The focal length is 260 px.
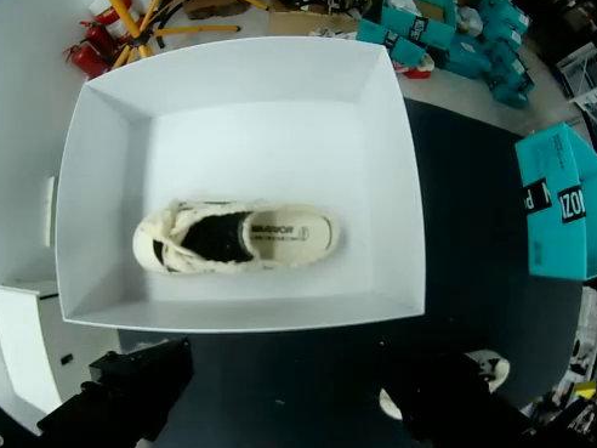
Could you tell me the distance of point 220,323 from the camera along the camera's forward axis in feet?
0.69

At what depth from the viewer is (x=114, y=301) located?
0.945ft

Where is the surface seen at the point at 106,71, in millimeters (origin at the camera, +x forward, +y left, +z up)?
(754, 833, 730)

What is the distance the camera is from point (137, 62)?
21.3 centimetres

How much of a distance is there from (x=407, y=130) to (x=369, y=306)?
18.2 cm

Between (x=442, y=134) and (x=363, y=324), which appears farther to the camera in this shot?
(x=442, y=134)

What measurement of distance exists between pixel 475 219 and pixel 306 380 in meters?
0.38

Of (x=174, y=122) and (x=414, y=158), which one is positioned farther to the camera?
(x=174, y=122)

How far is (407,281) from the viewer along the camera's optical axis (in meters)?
0.24

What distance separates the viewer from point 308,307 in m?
0.27

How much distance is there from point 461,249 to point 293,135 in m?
0.32

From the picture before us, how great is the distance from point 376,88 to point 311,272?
25.8 cm

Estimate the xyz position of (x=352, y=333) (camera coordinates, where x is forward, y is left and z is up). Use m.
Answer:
(0.337, -0.079, -0.153)

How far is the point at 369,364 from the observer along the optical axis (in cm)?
33.3

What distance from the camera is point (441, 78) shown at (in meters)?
1.28

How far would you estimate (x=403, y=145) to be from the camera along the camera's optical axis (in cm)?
23.6

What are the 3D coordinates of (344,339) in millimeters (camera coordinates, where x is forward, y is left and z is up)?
(335, -67, -162)

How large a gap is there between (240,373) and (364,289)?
0.22 m

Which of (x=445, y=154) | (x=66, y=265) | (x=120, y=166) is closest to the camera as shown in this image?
(x=66, y=265)

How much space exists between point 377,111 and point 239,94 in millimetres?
193

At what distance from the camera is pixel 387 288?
0.951 feet

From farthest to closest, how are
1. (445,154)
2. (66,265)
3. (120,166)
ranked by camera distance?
1. (445,154)
2. (120,166)
3. (66,265)
